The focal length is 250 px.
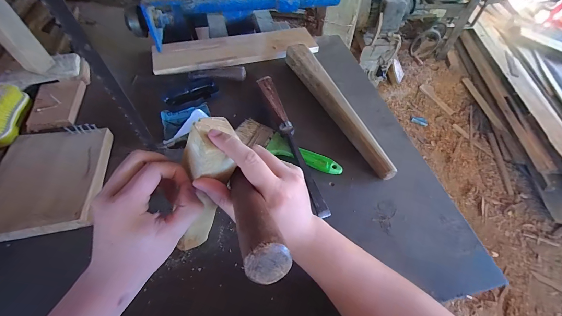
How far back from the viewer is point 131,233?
222 mm

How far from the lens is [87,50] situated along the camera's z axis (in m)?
0.268

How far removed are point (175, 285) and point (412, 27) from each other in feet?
6.479

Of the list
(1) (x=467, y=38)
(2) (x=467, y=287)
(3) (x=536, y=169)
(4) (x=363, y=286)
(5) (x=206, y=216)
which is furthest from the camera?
(1) (x=467, y=38)

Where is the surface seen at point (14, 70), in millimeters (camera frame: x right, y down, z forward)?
(-490, -162, 467)

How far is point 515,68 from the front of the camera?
5.022ft

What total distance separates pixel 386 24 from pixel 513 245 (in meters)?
1.153

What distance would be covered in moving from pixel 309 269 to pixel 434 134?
152.7cm

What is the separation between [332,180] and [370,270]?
165 millimetres

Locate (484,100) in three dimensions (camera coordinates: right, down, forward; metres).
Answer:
(1.247, -0.354, 1.554)

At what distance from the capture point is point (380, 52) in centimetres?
130.5

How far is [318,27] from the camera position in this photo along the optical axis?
3.911 ft

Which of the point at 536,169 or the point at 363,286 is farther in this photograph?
the point at 536,169

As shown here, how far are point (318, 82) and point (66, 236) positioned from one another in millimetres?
482

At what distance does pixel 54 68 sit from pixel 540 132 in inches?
76.27

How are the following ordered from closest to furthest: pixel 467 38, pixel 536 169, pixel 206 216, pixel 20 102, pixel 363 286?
pixel 363 286, pixel 206 216, pixel 20 102, pixel 536 169, pixel 467 38

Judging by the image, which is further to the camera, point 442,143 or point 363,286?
point 442,143

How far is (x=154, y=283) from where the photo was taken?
31.8 centimetres

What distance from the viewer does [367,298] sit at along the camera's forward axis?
0.881 ft

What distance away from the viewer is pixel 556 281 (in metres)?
1.033

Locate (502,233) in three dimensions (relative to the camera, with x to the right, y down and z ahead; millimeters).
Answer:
(1006, 346, 1154)

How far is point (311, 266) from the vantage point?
0.270 m

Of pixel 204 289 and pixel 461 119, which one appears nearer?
pixel 204 289
